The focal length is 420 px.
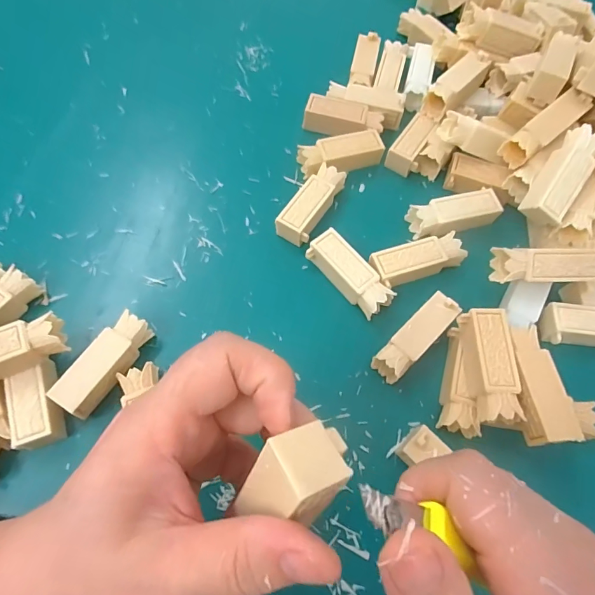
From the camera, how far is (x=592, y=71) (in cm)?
26.3

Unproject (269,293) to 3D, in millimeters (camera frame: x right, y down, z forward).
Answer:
(-19, -3, 278)

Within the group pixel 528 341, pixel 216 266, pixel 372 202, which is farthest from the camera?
pixel 372 202

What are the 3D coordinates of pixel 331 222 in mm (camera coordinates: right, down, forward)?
(24, -54, 301)

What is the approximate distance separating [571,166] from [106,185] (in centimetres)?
31.4

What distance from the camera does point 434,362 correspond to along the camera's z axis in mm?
265

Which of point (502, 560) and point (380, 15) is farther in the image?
point (380, 15)

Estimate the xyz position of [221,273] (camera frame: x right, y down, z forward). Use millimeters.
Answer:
(-51, -16, 281)

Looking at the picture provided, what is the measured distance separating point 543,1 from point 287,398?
0.41 meters

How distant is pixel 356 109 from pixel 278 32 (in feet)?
0.42

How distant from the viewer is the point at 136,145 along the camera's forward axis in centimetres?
32.4

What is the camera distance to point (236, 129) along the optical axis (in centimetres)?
33.0

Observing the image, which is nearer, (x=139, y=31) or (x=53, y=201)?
(x=53, y=201)

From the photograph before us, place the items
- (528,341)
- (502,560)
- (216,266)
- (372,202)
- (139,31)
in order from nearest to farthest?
(502,560), (528,341), (216,266), (372,202), (139,31)

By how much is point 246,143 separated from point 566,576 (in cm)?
31.0

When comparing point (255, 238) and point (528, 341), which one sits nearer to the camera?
point (528, 341)

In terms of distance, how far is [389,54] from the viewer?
347 millimetres

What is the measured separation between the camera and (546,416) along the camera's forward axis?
21.3 cm

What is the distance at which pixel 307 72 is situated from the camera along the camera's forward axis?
365 millimetres

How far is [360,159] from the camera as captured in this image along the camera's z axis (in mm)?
308

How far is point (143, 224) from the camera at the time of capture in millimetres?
295

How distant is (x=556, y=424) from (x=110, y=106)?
0.38 metres

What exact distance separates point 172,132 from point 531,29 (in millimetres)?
286
